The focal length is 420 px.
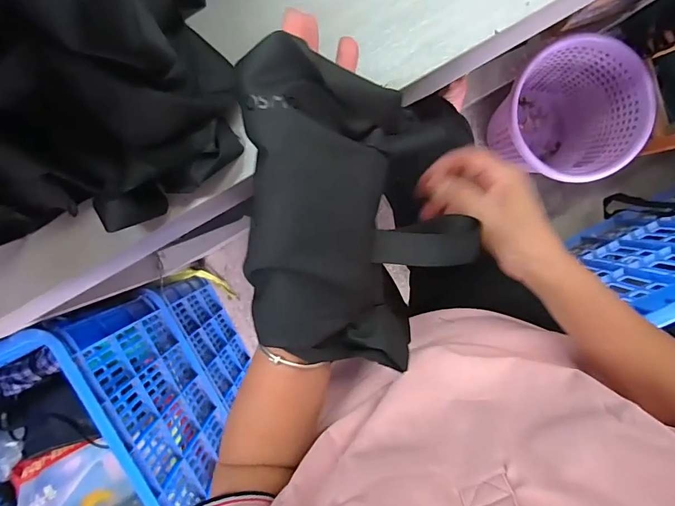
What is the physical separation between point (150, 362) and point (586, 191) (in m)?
1.073

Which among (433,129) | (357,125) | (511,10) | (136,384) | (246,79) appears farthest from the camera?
(136,384)

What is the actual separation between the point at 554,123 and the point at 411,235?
944mm

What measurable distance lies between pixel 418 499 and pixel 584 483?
0.293 feet

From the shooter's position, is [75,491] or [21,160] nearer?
[21,160]

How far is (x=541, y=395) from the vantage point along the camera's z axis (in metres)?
0.307

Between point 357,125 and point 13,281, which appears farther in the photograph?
point 13,281

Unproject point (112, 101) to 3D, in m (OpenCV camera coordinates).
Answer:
(-0.175, -0.118, 0.325)

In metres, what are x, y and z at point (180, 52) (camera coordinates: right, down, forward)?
(-0.130, -0.166, 0.345)

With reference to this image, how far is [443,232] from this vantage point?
1.015ft

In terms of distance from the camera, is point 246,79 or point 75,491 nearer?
point 246,79

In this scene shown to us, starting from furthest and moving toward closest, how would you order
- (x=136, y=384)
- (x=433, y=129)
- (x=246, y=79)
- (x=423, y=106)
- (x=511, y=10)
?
(x=136, y=384), (x=423, y=106), (x=511, y=10), (x=433, y=129), (x=246, y=79)

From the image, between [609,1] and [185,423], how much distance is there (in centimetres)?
105.3

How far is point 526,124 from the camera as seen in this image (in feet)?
3.465

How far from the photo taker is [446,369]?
354 mm

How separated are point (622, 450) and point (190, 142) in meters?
0.373

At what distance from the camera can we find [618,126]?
2.900ft

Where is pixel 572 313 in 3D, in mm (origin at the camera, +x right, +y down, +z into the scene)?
(204, 52, 362)

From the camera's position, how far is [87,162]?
1.114 feet

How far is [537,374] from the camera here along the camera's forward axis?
33.2cm

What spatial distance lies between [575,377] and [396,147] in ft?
0.718

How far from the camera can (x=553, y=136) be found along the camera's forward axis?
106.2cm

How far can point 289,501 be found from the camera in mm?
275
